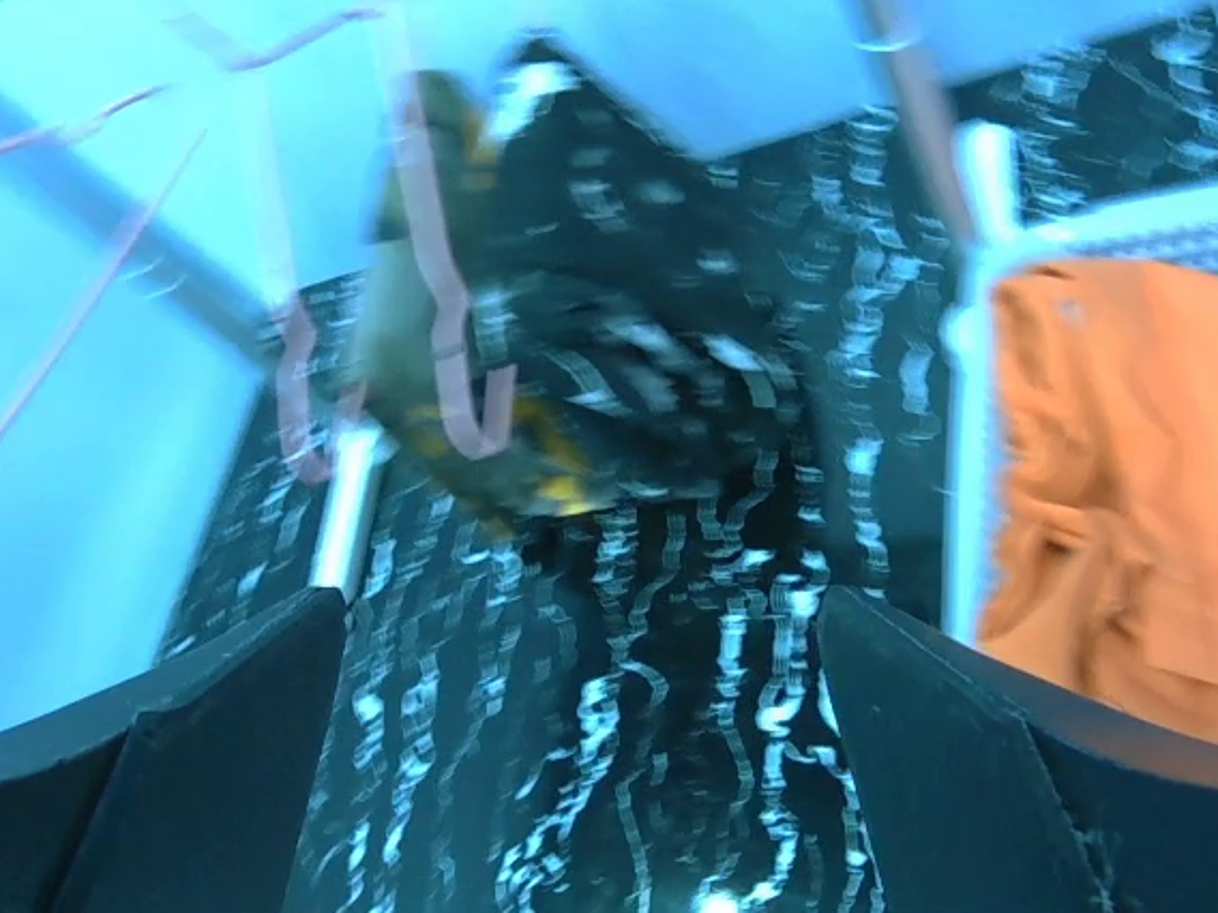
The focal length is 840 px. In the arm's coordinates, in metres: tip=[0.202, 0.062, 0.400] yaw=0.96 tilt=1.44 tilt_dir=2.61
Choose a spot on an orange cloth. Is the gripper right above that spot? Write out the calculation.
Orange cloth: pixel (1139, 481)
Going straight down, the gripper lands at: (951, 862)
Gap right in the image ≈ 0.134 m
Gap up in the image ≈ 0.152 m
Image right, in the arm's axes = (cos(yaw), sin(yaw)) = (cos(0.96), sin(0.96)) = (0.574, 0.819)
Image up, in the arm's axes = (-sin(yaw), cos(yaw)) = (-0.819, 0.574)
Move = gap right × image right + gap up × image up = 0.134 × (0.574, 0.819) + 0.152 × (-0.819, 0.574) = (-0.048, 0.197) m
New position = tip + move = (0.202, 0.062) + (-0.048, 0.197) = (0.154, 0.259) m
Length of the move = √((-0.048)² + 0.197²) = 0.203 m
Lined up (within 0.02 m)? 0.203 ≥ 0.02, so no
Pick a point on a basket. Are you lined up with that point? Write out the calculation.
Basket: pixel (974, 395)
Going straight down, the gripper lands at: (951, 862)
Gap right in the image ≈ 0.075 m
Gap up in the image ≈ 0.211 m
Image right, in the arm's axes = (cos(yaw), sin(yaw)) = (cos(0.96), sin(0.96)) = (0.574, 0.819)
Image up, in the arm's axes = (-sin(yaw), cos(yaw)) = (-0.819, 0.574)
Move = gap right × image right + gap up × image up = 0.075 × (0.574, 0.819) + 0.211 × (-0.819, 0.574) = (-0.130, 0.183) m
New position = tip + move = (0.202, 0.062) + (-0.130, 0.183) = (0.072, 0.245) m
Length of the move = √((-0.130)² + 0.183²) = 0.224 m
Lined up (within 0.02 m)? 0.224 ≥ 0.02, so no
